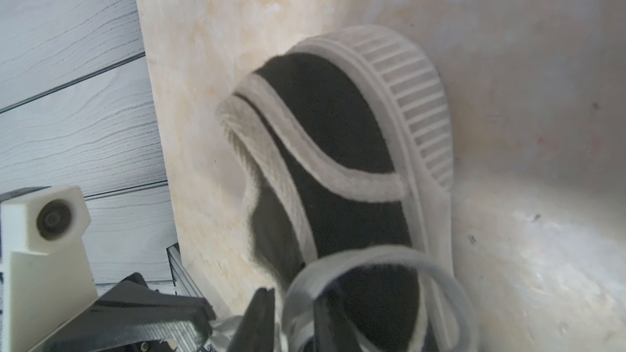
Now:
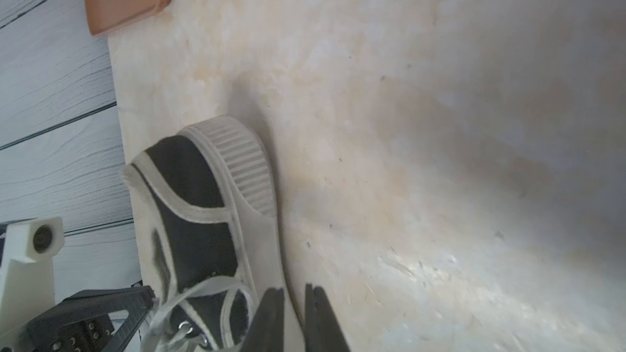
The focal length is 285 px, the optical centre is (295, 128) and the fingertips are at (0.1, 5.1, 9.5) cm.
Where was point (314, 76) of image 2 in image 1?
out of view
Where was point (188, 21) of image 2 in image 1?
out of view
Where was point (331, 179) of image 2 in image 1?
[559, 140]
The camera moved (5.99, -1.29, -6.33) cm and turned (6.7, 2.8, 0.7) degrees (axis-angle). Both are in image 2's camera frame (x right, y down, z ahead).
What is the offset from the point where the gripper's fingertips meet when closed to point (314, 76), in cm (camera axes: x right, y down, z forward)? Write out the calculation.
Match in image 1: out of view, so can't triangulate
Depth ≈ 15.6 cm
Right of the camera ≈ 1.0 cm
Down from the camera ≈ -2.6 cm
Offset = (right, down, depth) - fingertips = (1.0, -2.6, 15.6) - (0.1, 5.1, 9.5) = (0.9, -7.7, 6.1) cm
Between the fingers? no
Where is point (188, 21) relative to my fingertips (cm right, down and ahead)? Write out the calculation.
Match in image 1: out of view, so can't triangulate
Depth ≈ 25.5 cm
Right of the camera ≈ -9.6 cm
Down from the camera ≈ -8.9 cm
Offset = (right, down, depth) - fingertips = (-9.6, -8.9, 25.5) - (0.1, 5.1, 9.5) = (-9.7, -14.0, 16.0) cm
Between the fingers? no
